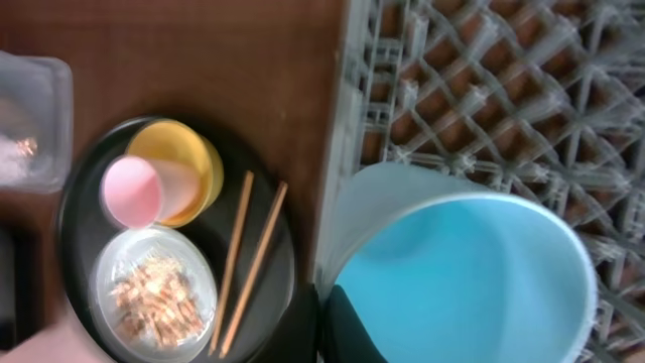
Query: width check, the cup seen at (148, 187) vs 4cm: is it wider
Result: yep
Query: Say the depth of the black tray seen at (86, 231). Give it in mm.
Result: Estimated at 466mm.
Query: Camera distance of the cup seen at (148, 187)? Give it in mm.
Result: Somewhere near 334mm.
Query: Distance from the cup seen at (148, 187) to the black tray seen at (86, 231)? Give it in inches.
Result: My estimate is 8.6in.
